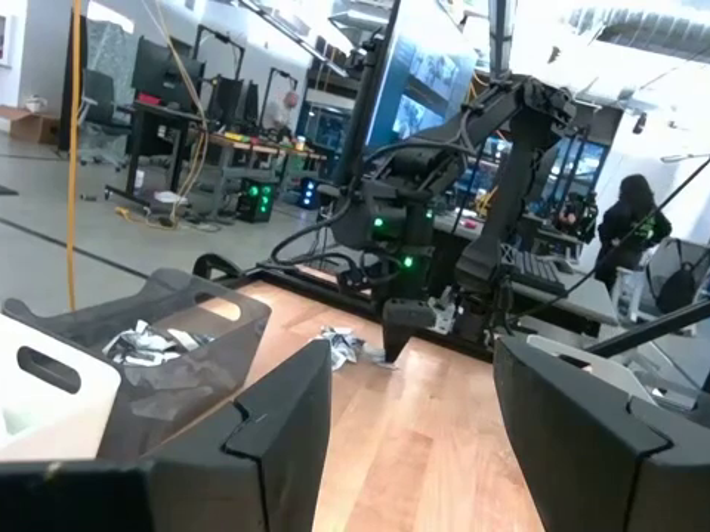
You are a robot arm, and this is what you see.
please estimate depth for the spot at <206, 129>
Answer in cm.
Roughly 430.4 cm.
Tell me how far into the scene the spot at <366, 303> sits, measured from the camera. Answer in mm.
That's 827 mm.
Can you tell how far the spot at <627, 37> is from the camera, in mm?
It's roughly 4019 mm from the lens.
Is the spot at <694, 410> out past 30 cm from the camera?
yes
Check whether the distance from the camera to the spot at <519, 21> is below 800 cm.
yes
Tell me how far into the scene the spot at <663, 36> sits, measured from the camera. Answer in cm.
Roughly 383.7 cm from the viewpoint.
